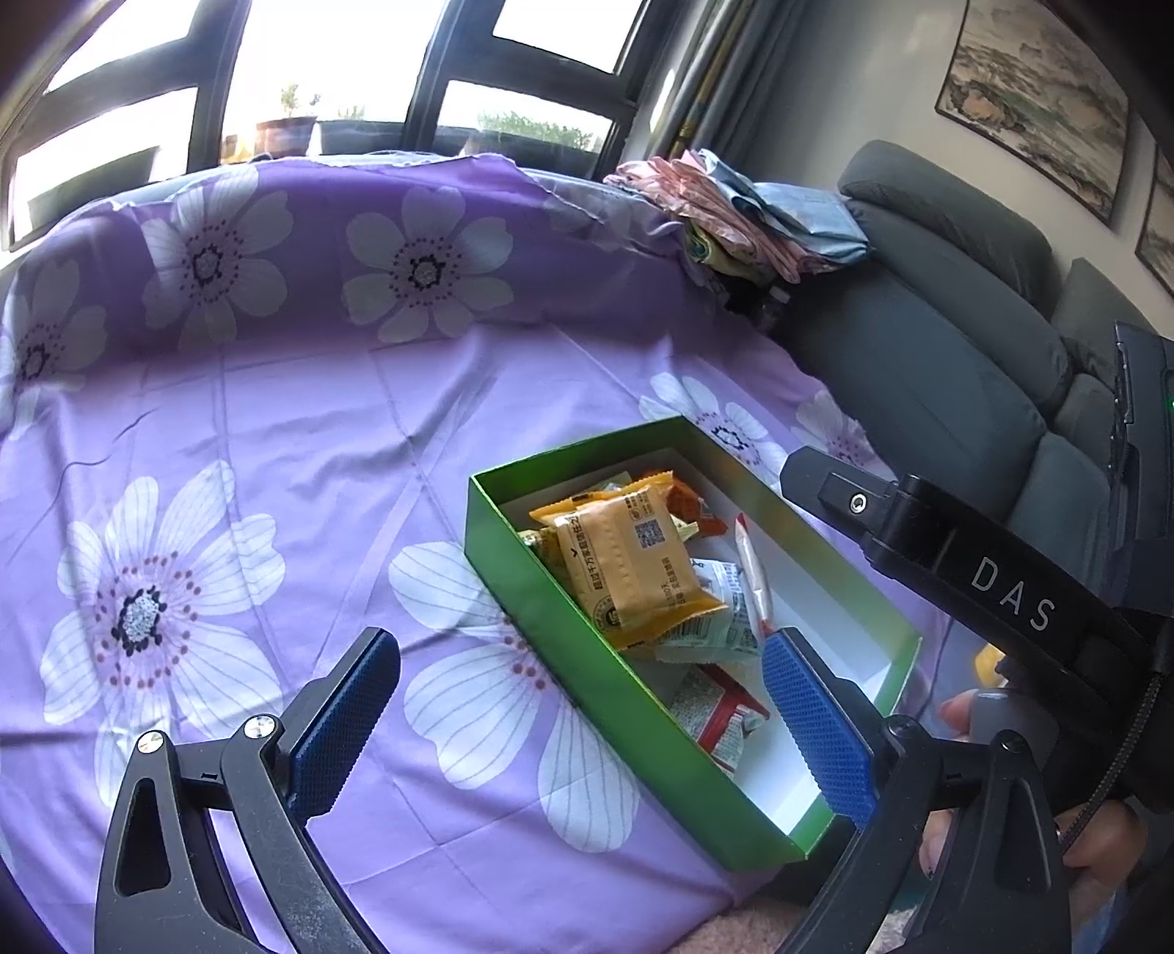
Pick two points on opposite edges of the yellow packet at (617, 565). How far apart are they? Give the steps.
Real span ≈ 6.2 cm
Endpoints: (572, 583), (681, 540)
Span in the image = √((681 − 572)² + (583 − 540)²) = 117 px
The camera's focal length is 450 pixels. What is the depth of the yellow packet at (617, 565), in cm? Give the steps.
Distance from the camera = focal length × real span ÷ span in the image = 450 × 6.2 ÷ 117 = 23.8 cm
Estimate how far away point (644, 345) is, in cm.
62.0
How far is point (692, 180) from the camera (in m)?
0.640
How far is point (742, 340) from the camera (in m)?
0.752
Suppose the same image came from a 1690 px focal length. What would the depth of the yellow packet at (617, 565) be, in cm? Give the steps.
Distance from the camera = focal length × real span ÷ span in the image = 1690 × 6.2 ÷ 117 = 89.6 cm
